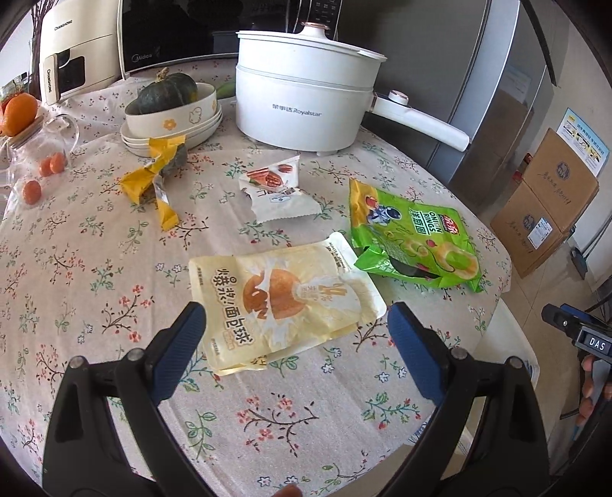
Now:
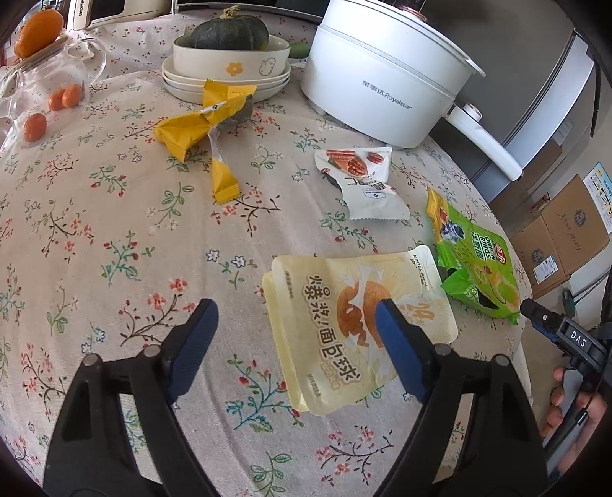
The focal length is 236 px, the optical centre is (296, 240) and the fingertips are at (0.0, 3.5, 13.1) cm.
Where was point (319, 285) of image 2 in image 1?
[226, 275]
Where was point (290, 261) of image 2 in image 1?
[201, 260]
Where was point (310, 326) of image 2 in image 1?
[216, 305]
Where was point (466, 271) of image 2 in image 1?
[378, 246]
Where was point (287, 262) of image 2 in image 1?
[199, 261]
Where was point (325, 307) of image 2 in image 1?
[231, 291]
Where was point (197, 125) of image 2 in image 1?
[146, 176]
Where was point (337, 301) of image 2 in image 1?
[244, 286]
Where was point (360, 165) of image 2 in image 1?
[275, 178]
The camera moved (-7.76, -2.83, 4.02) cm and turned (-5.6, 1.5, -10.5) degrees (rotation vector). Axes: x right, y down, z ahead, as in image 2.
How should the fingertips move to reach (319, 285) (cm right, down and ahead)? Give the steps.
Match in image 1: (226, 275)
Lens distortion: small
Without the rotation = (226, 275) rotated by (5.6, -1.5, 10.5) degrees = (217, 238)
Shift in x = 217 - 319 = -102 px
Pixels from centre = 217 - 296 = -79 px
Depth = (focal length · move right - pixels from centre · move ahead) / shift = (236 · (-7.76) - (-79) · 4.02) / (-102) = (-1831.36 - (-317.58)) / (-102) = -1513.78 / (-102) = 14.8 cm
Right of the camera = (x - centre x) · depth / focal length = (319 - 296) · 14.8 / 236 = 1.4 cm
Down from the camera = (y - centre y) · depth / focal length = (285 - 240) · 14.8 / 236 = 2.8 cm
From the fingertips = (right, down, depth) - fingertips = (1.4, 2.8, 14.8) - (0.0, 3.5, 13.1) = (1.4, -0.7, 1.7) cm
Would closing now pinch that exact spot? no
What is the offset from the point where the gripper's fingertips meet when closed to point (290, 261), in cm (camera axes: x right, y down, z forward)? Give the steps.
Match in image 1: (201, 260)
Lens distortion: small
Without the rotation = (201, 260) rotated by (5.6, -1.5, 10.5) degrees = (194, 219)
Shift in x = 194 - 290 = -96 px
Pixels from centre = 194 - 296 = -102 px
Depth = (focal length · move right - pixels from centre · move ahead) / shift = (236 · (-7.76) - (-102) · 4.02) / (-96) = (-1831.36 - (-410.04)) / (-96) = -1421.32 / (-96) = 14.8 cm
Right of the camera = (x - centre x) · depth / focal length = (290 - 296) · 14.8 / 236 = -0.4 cm
Down from the camera = (y - centre y) · depth / focal length = (261 - 240) · 14.8 / 236 = 1.3 cm
From the fingertips = (right, down, depth) - fingertips = (-0.4, 1.3, 14.8) - (0.0, 3.5, 13.1) = (-0.4, -2.2, 1.7) cm
Would closing now pinch that exact spot? no
